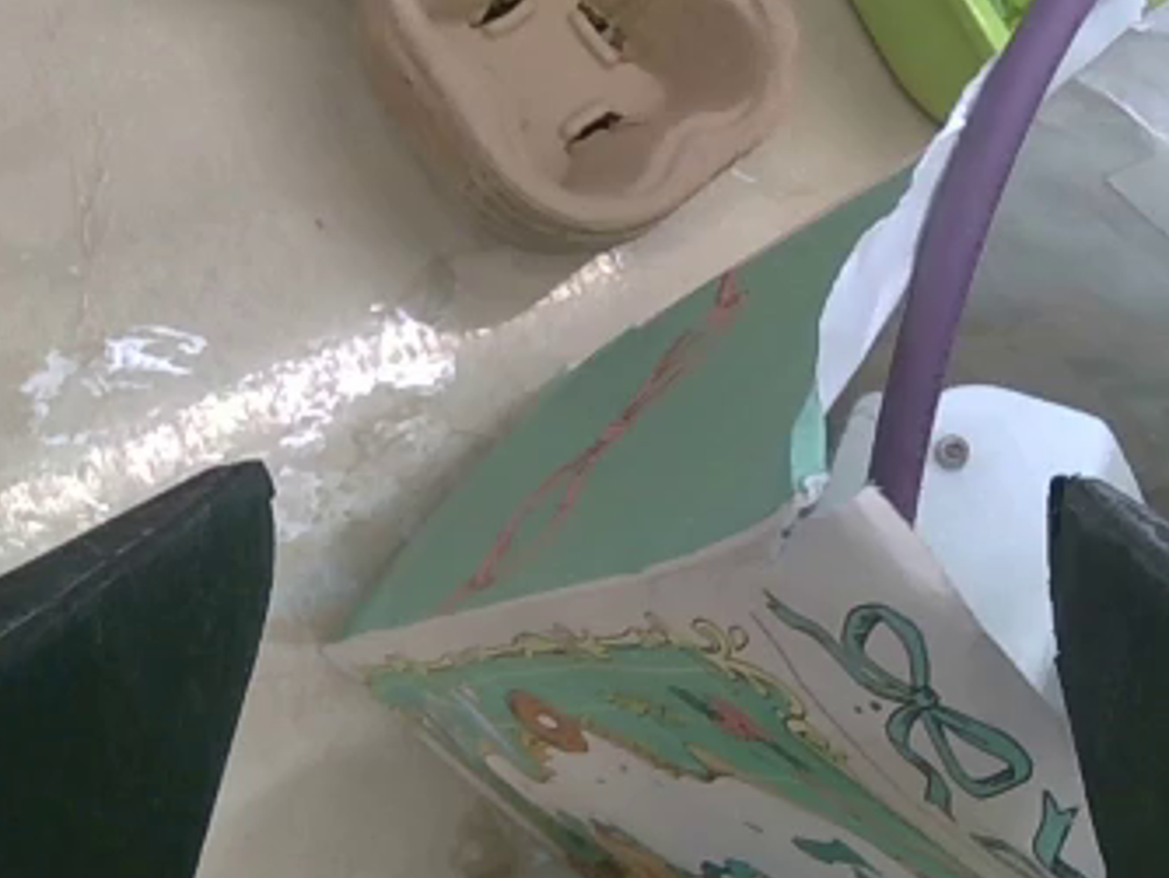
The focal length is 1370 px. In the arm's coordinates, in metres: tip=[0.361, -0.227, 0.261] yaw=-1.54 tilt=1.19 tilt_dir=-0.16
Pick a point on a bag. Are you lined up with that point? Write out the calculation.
Bag: pixel (719, 676)
Going straight down, the gripper lands at: (298, 621)
Error right in the picture ≈ 0.029 m
Error up in the picture ≈ -0.017 m
Picture right, in the arm's axes = (cos(yaw), sin(yaw)) = (cos(-1.54), sin(-1.54)) = (0.031, -1.000)
Picture up, in the arm's axes = (-sin(yaw), cos(yaw)) = (1.000, 0.031)
Move = error right * picture right + error up * picture up = 0.029 * (0.031, -1.000) + (-0.017) * (1.000, 0.031) = (-0.016, -0.030) m
Goal = tip + move = (0.361, -0.227) + (-0.016, -0.030) = (0.345, -0.257) m
Distance to move = sqrt((-0.016)^2 + (-0.030)^2) = 0.034 m
Lined up (within 0.02 m)? 0.034 >= 0.02, so no
